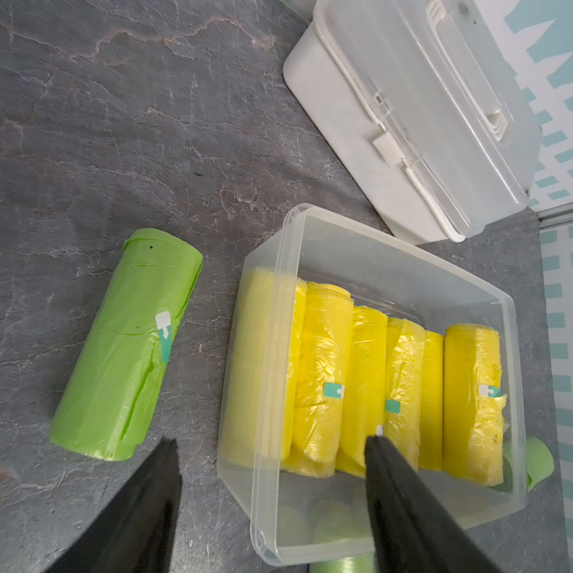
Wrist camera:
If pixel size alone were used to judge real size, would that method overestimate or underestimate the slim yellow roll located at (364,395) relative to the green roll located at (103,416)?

underestimate

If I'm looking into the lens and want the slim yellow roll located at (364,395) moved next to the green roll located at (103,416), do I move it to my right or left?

right

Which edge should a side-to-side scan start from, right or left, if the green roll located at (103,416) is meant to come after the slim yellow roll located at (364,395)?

right

